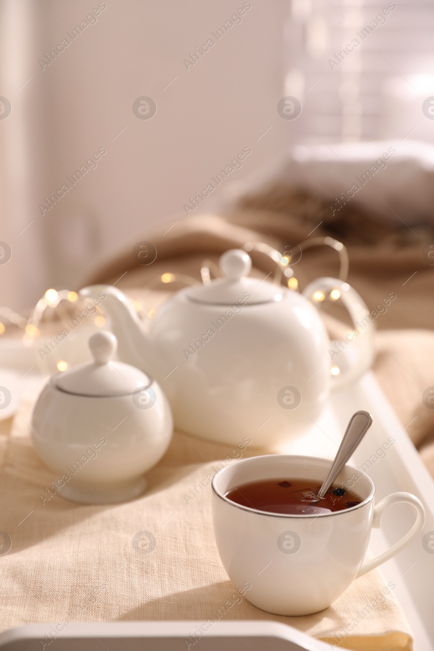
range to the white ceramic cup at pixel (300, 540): 507 millimetres
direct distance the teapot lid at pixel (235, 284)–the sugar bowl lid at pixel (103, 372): 132 millimetres
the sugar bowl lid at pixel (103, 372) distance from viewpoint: 646 millimetres
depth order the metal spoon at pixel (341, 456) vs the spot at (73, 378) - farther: the spot at (73, 378)
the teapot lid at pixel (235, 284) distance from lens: 711 millimetres
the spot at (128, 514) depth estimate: 616 millimetres
